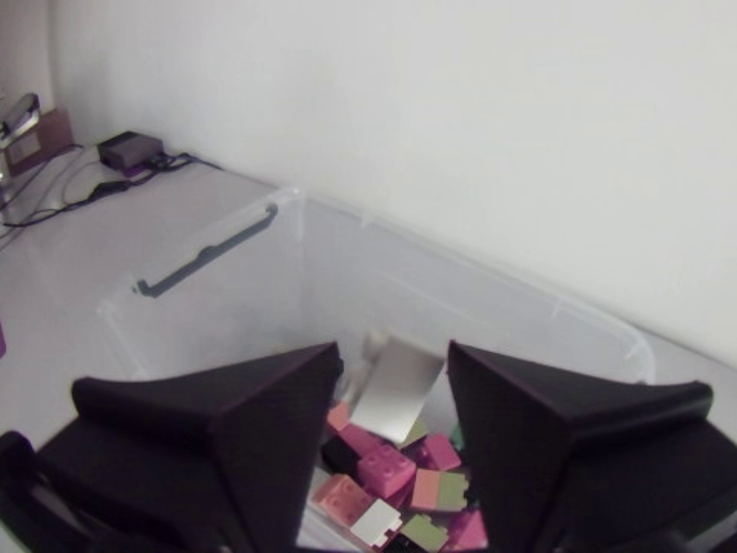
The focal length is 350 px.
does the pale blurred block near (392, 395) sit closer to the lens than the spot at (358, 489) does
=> Yes.
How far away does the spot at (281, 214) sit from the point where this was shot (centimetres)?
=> 25.8 cm.
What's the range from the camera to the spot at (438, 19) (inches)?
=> 13.1 in.
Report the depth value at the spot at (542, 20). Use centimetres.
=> 27.5 cm.
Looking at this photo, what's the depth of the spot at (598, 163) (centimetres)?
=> 33.7 cm.
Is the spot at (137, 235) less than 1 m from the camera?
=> Yes.
